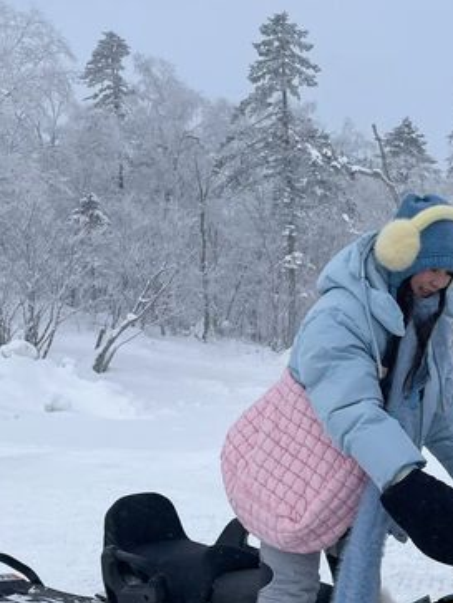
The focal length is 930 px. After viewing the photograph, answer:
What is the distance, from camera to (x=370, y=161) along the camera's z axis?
146 feet

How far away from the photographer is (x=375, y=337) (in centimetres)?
251

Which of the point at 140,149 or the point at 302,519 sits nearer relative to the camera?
the point at 302,519

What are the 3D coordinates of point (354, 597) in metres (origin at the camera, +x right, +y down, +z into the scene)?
(0.33, 0.78, 2.36)

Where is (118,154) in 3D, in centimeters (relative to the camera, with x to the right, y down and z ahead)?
(-441, -604, 3985)

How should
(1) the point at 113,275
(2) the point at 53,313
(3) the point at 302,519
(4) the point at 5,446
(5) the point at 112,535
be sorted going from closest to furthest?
(3) the point at 302,519 < (5) the point at 112,535 < (4) the point at 5,446 < (2) the point at 53,313 < (1) the point at 113,275

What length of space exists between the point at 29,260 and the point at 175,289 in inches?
313

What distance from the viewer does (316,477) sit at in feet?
8.23

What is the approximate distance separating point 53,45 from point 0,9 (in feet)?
5.71

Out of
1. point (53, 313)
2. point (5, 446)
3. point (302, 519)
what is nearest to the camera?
point (302, 519)

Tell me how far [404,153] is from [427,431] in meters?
38.6

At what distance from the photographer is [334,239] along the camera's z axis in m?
37.7

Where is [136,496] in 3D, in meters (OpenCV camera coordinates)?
(-0.30, 0.66, 3.15)

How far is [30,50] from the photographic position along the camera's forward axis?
2830cm

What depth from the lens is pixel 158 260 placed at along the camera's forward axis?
105ft

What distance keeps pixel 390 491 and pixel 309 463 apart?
346 mm

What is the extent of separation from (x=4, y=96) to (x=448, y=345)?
2625cm

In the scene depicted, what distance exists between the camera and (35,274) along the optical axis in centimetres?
2645

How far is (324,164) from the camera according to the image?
121 ft

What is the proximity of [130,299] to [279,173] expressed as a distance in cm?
862

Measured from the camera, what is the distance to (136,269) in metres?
31.9

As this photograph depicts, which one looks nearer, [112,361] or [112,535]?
[112,535]

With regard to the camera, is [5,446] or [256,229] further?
[256,229]
